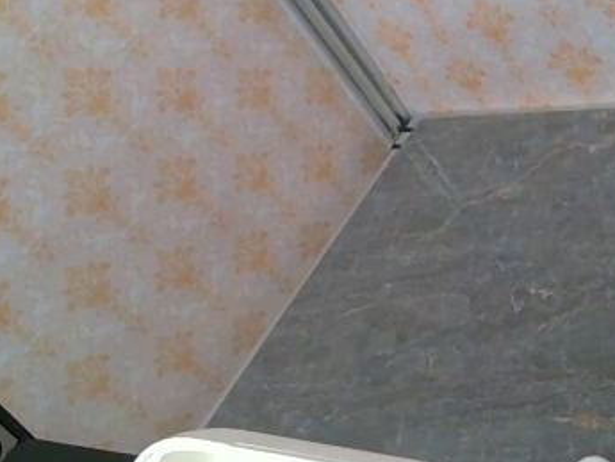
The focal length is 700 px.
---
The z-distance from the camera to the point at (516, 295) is fifty-six centimetres.
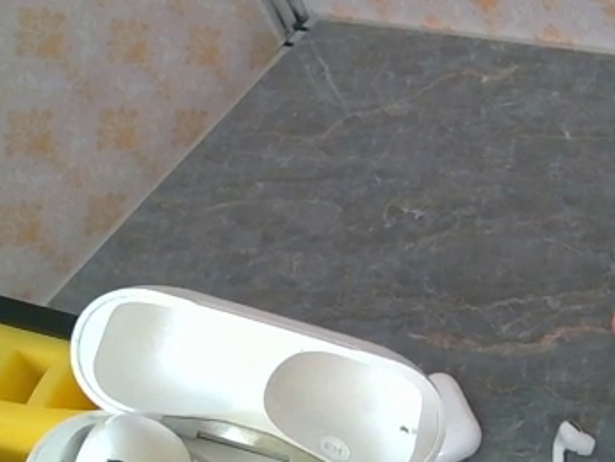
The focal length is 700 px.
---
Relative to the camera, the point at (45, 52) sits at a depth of seventy-two centimetres.
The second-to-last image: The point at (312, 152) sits eighty-seven centimetres from the camera.
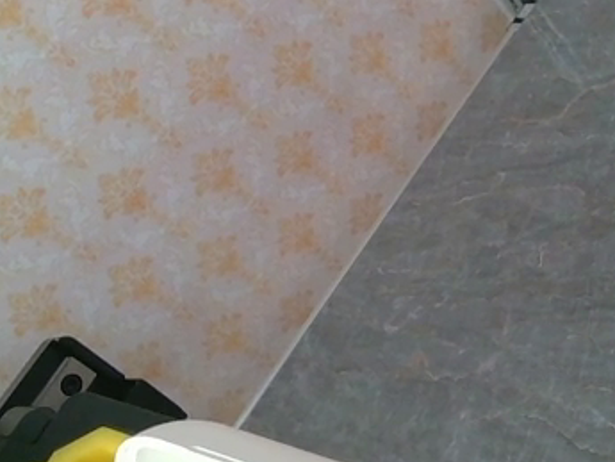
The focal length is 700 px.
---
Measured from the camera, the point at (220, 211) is seventy-seven centimetres away.
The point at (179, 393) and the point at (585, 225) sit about forty-eight centimetres from each other.
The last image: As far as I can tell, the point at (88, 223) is seventy-one centimetres from the camera.
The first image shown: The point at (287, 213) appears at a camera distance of eighty-six centimetres.
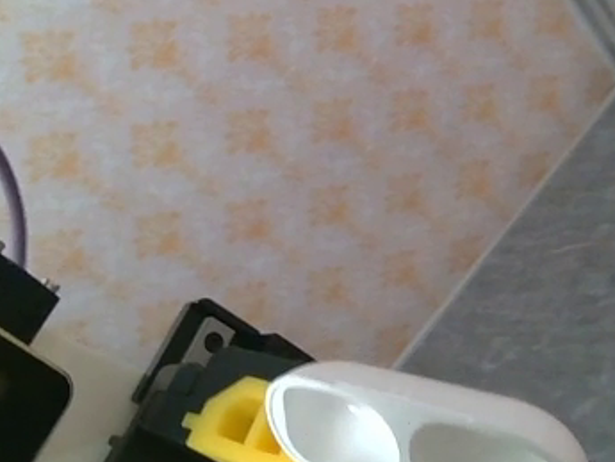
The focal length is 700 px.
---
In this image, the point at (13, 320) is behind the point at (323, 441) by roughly five centimetres.
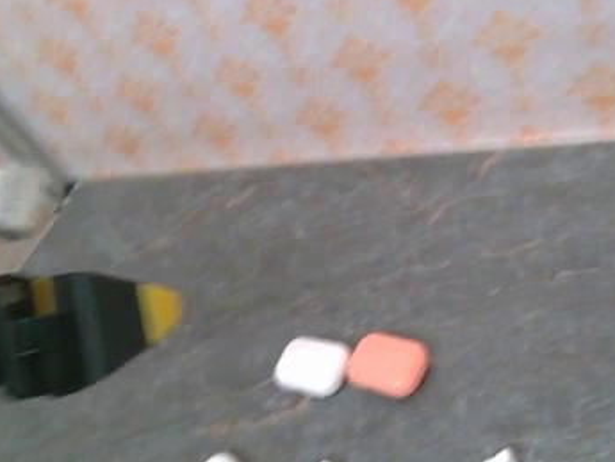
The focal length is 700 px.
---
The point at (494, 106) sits sixty-five centimetres from the camera.
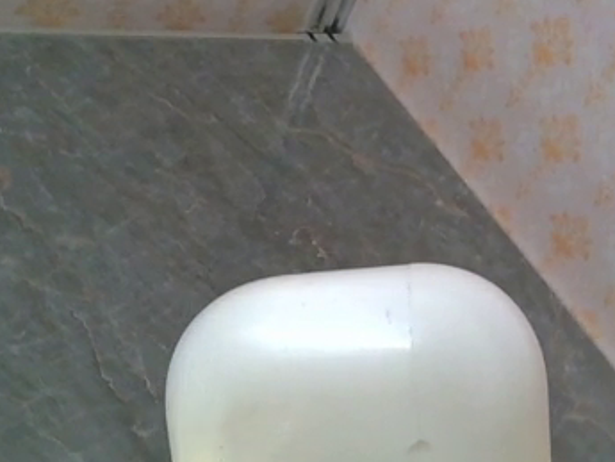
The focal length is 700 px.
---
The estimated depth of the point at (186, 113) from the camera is sixty-six centimetres.
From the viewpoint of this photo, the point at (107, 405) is forty-four centimetres away.
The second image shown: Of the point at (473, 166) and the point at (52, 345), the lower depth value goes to the point at (52, 345).
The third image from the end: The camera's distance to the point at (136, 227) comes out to seventy-three centimetres.
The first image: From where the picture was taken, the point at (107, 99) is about seventy-three centimetres away.
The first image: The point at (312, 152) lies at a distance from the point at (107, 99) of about twenty-five centimetres.
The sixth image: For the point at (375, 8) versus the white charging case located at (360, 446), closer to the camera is the white charging case located at (360, 446).
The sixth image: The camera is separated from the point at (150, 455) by forty-two centimetres.
